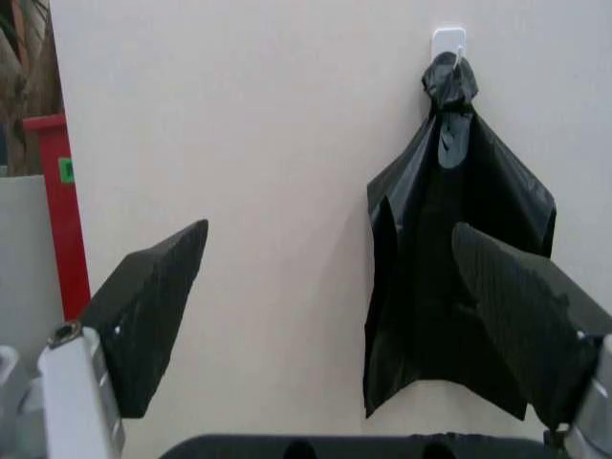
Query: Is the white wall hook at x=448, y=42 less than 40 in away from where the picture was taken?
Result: yes
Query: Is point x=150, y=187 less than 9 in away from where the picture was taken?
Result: no
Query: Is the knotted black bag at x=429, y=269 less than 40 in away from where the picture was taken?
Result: yes
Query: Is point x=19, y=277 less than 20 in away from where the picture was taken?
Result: no
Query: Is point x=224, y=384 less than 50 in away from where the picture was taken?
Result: yes
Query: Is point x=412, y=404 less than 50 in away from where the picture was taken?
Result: yes
